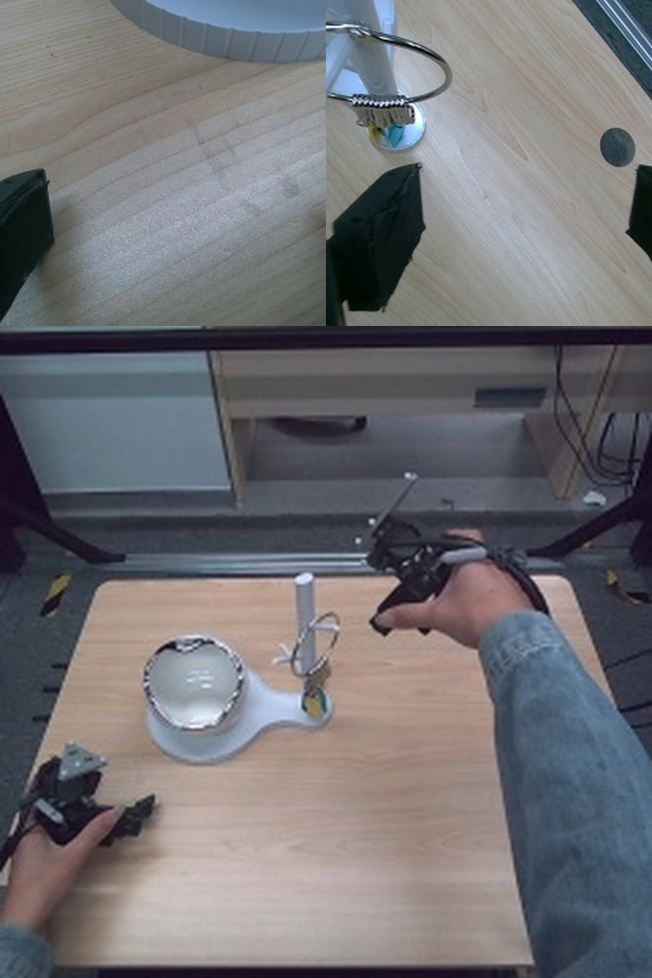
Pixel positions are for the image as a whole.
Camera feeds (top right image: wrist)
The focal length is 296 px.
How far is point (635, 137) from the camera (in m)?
0.373
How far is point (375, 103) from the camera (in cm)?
16.3
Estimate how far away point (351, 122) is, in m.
0.296
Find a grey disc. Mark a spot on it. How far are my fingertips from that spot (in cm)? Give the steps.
Where the fingertips would meet: at (524, 179), depth ≈ 11.2 cm
Grey disc: at (617, 147), depth ≈ 36.8 cm
Ahead = object depth - fingertip depth = 36.8 - 11.2 = 25.6 cm
Right of the fingertips ≈ 13.7 cm
Down from the fingertips ≈ -2.6 cm
Straight-line distance = √(ahead² + right² + down²) = √(25.6² + 13.7² + (-2.6)²) = 29.2 cm
